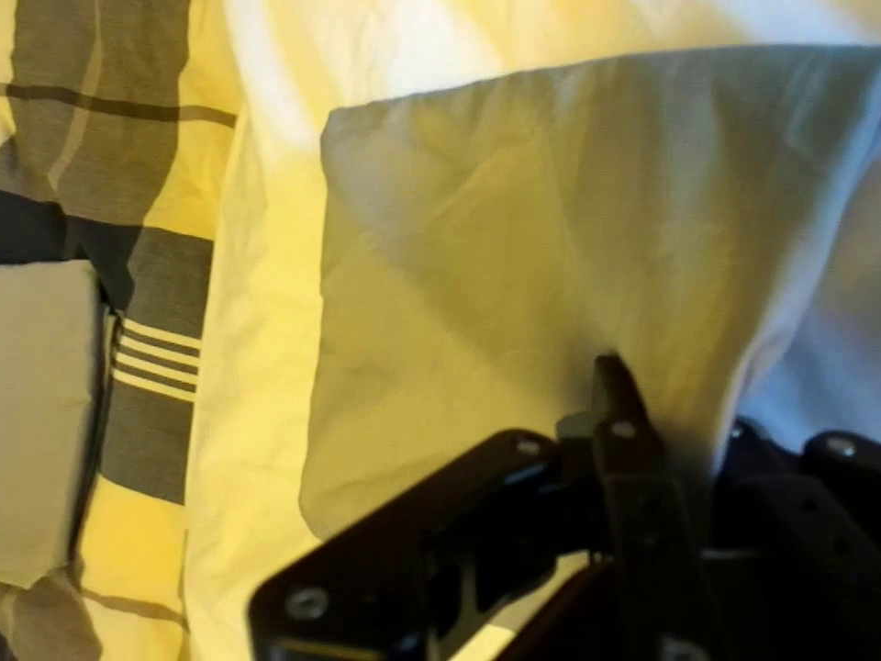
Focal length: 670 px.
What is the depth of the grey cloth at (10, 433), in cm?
43.3
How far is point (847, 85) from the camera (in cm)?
15.7
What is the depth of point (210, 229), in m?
0.413
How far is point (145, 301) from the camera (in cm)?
41.2
